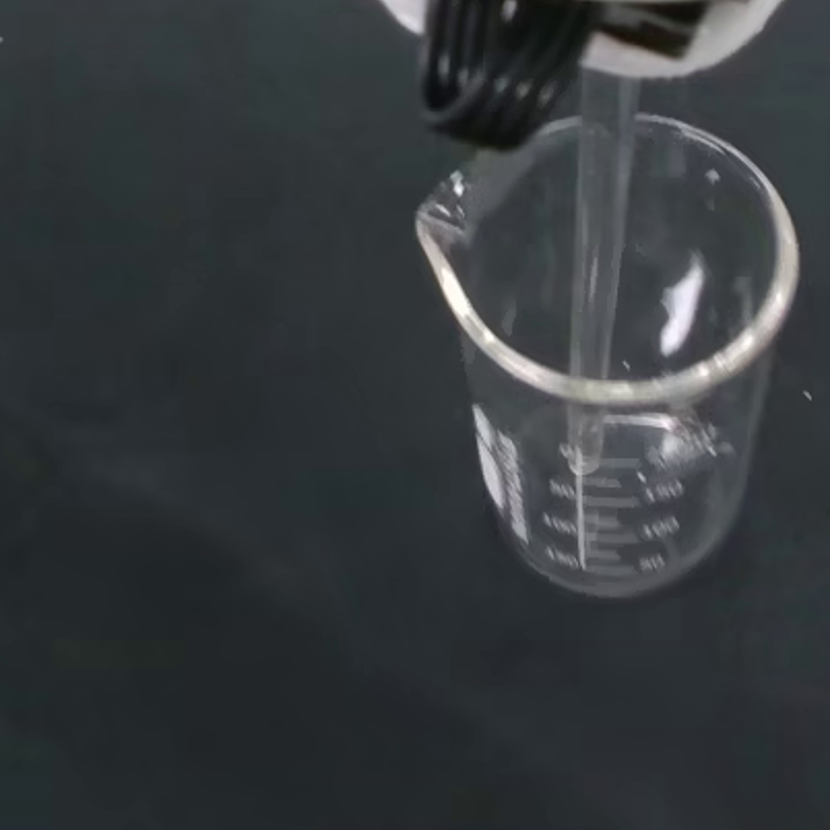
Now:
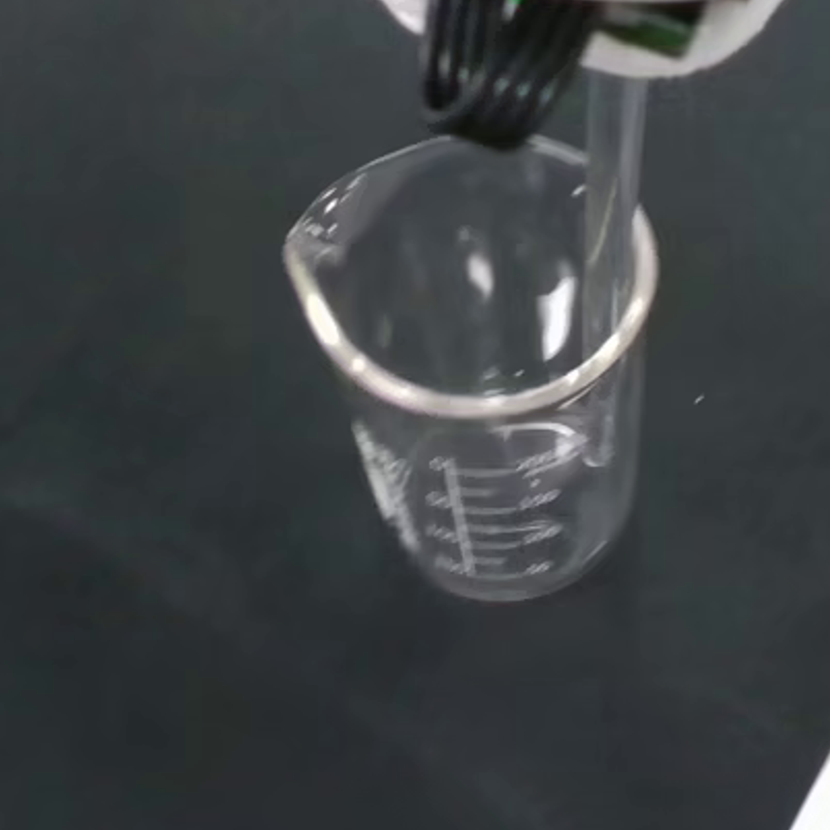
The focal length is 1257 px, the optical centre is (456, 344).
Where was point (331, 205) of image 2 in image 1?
[458, 187]
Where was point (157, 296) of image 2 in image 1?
[257, 280]
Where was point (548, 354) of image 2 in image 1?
[671, 345]
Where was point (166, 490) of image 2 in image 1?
[266, 473]
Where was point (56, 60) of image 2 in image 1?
[156, 45]
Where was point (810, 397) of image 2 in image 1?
out of view
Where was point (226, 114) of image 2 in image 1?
[324, 102]
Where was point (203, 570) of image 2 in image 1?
[304, 554]
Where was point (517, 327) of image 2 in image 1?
[642, 316]
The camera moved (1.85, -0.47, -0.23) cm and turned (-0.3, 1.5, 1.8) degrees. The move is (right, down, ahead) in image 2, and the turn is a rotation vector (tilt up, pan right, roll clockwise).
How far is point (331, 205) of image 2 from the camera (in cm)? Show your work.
Same point in image 1: (458, 187)
Lens distortion: small
With the camera's turn undone = (458, 187) rotated by (0.3, -1.5, -1.8) degrees = (420, 181)
Parallax in x = 420 - 331 = 89 px
Pixels from centre = 420 - 456 = -36 px
Depth = (focal length · move right - pixels from centre · move ahead) / parallax = (1257 · 1.85 - (-36) · (-0.23)) / 89 = (2325.45 - 8.28) / 89 = 2317.17 / 89 = 26.0 cm
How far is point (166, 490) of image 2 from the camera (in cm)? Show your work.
Same point in image 1: (266, 473)
Lens distortion: small
With the camera's turn undone = (266, 473) rotated by (0.3, -1.5, -1.8) degrees = (236, 473)
Parallax in x = 236 - 166 = 70 px
Pixels from centre = 236 - 456 = -220 px
Depth = (focal length · move right - pixels from centre · move ahead) / parallax = (1257 · 1.85 - (-220) · (-0.23)) / 70 = (2325.45 - 50.6) / 70 = 2274.85 / 70 = 32.5 cm
